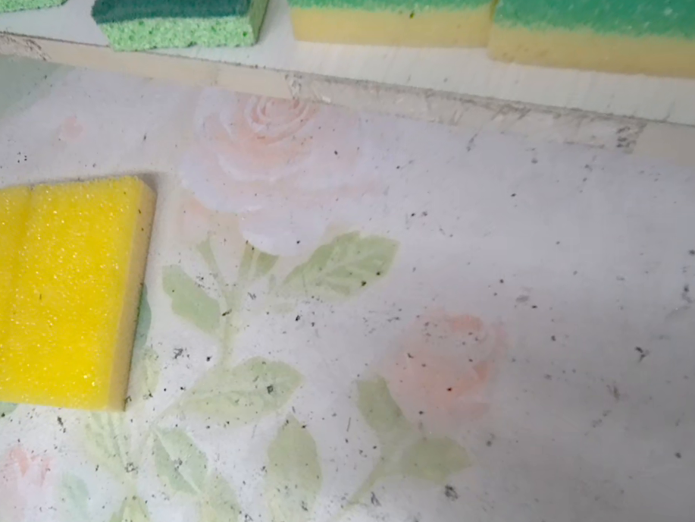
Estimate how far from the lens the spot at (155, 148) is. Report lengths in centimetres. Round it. Around 29cm
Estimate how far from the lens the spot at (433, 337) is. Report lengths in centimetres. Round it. Around 23cm
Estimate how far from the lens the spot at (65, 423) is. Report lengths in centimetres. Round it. Around 24cm
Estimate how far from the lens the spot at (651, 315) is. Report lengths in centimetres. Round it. Around 22cm
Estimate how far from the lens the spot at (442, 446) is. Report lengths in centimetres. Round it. Around 21cm
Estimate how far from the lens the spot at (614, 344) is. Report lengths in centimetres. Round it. Around 21cm
